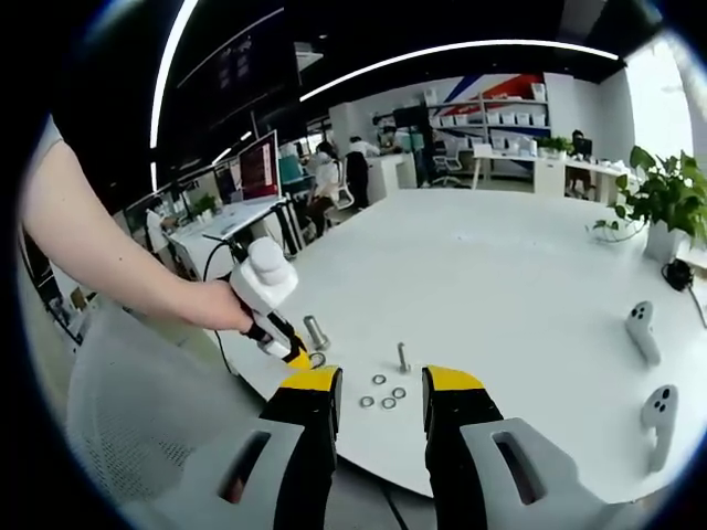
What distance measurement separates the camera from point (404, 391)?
27.9cm

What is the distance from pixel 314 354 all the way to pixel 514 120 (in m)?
5.49

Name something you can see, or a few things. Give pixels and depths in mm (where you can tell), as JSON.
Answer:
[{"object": "mesh chair", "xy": [122, 409]}, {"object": "potted plant", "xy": [664, 200]}, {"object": "stud", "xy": [316, 331], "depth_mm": 368}]

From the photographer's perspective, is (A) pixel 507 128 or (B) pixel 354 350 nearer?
(B) pixel 354 350

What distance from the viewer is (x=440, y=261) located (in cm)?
54.8

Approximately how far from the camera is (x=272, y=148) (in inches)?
26.67

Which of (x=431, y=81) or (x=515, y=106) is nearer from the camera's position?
(x=515, y=106)

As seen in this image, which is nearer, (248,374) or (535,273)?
(248,374)

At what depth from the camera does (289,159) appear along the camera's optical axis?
1.97 m

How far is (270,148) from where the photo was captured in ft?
2.25

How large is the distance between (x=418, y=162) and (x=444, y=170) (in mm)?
669

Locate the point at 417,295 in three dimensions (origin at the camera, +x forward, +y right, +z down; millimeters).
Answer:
(455, 89, 60)

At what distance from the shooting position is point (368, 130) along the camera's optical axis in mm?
5210

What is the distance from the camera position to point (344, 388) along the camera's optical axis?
11.83 inches

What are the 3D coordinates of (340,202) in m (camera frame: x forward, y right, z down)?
(2.688, -0.373, -0.743)

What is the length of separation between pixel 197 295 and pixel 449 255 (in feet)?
1.73

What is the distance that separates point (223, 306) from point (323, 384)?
8.05 inches

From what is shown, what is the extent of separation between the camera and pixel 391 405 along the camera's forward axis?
0.26m
